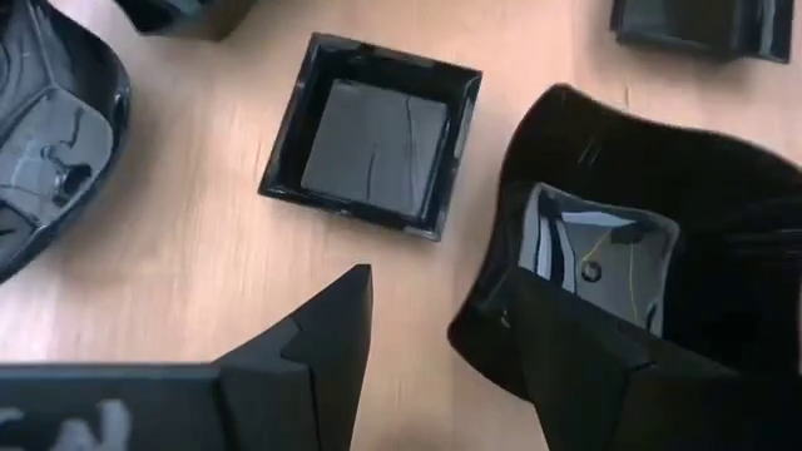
Toward which side of the frame must the small square plate seen at x=376, y=132 be moved to get to the wavy-edged plate seen at x=664, y=251? Say left or right.
=> right
Along the gripper's pointing axis, does a displacement of 1 inch leave the fingertips short of the plane level with the small square plate seen at x=376, y=132?
=> Yes.
Which way does the small square plate seen at x=376, y=132 have to go in the picture to reach the wavy-edged plate seen at x=664, y=251? Up or down?
=> down
